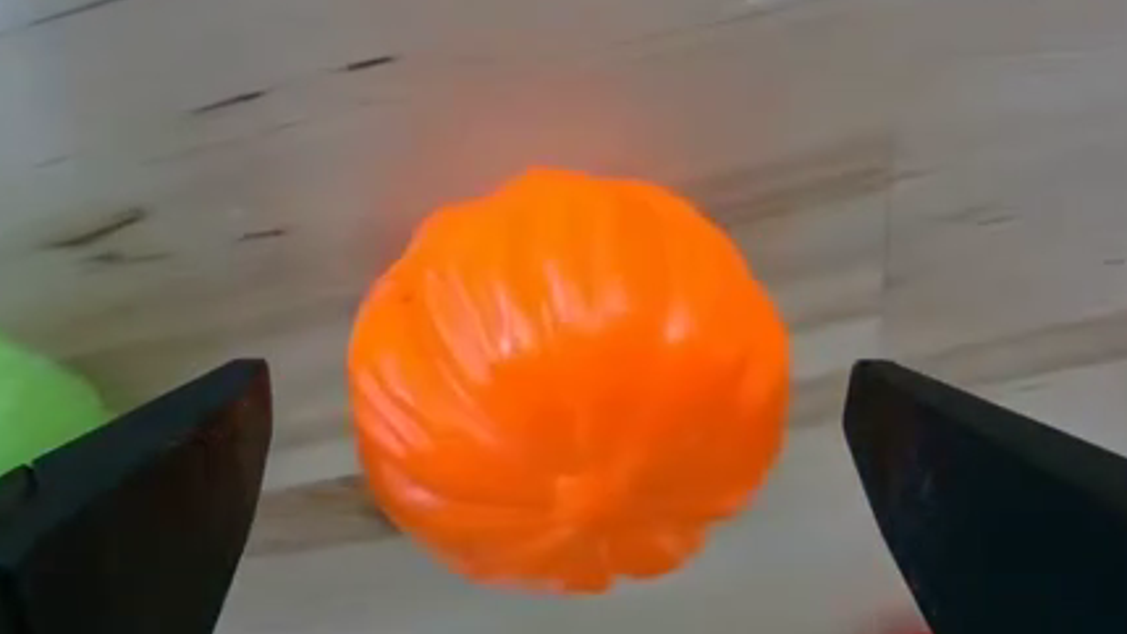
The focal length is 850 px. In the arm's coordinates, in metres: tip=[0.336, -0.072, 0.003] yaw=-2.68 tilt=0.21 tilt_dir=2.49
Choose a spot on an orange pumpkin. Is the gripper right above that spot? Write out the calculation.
Orange pumpkin: pixel (567, 344)
Spot straight below the gripper: (580, 404)
Error right in the image ~ -0.005 m
Error up in the image ~ 0.022 m
Image right, in the arm's axes = (cos(yaw), sin(yaw)) = (cos(-2.68), sin(-2.68)) = (-0.895, -0.445)
Image up, in the arm's axes = (-sin(yaw), cos(yaw)) = (0.445, -0.895)
Move = error right * image right + error up * image up = -0.005 * (-0.895, -0.445) + 0.022 * (0.445, -0.895) = (0.014, -0.017) m
New position = tip + move = (0.336, -0.072) + (0.014, -0.017) = (0.350, -0.089) m
Distance to move = sqrt(0.014**2 + (-0.017)**2) = 0.022 m
Lined up (within 0.02 m)? 0.022 >= 0.02, so no
